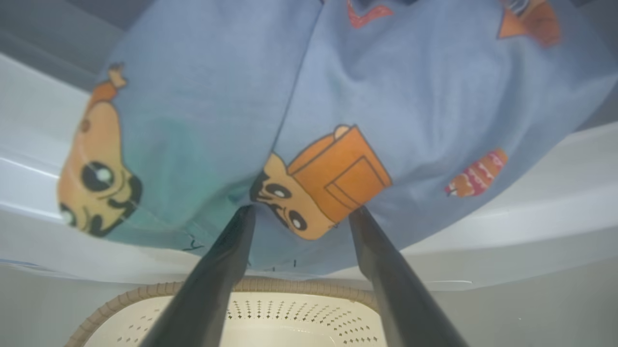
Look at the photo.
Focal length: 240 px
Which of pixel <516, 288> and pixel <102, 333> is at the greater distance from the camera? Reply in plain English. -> Probably pixel <516, 288>.
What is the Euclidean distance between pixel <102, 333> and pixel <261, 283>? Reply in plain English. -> About 0.124 m.
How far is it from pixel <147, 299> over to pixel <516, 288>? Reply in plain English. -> Best guess: 0.517 m.
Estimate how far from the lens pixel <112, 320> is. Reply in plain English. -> I'd say 0.171 m.
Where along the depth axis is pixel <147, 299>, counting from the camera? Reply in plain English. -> That's 0.182 m.
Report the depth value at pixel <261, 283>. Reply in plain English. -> I'd estimate 0.196 m.
